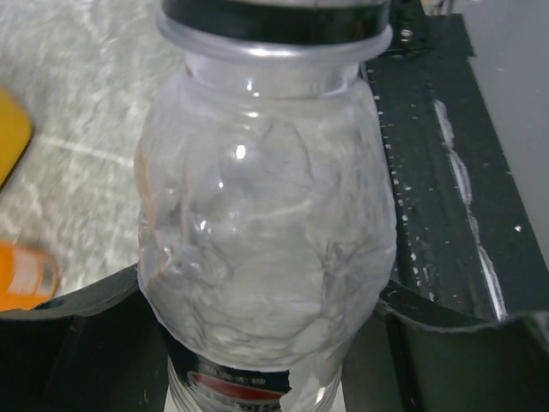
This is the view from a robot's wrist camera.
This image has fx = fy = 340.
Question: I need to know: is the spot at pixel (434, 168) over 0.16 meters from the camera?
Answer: yes

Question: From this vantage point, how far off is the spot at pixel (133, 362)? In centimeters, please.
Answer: 8.1 centimeters

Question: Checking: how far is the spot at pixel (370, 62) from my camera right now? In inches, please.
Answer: 15.4 inches

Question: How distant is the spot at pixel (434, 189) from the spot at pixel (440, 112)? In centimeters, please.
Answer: 9.1 centimeters

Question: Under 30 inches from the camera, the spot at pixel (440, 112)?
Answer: yes

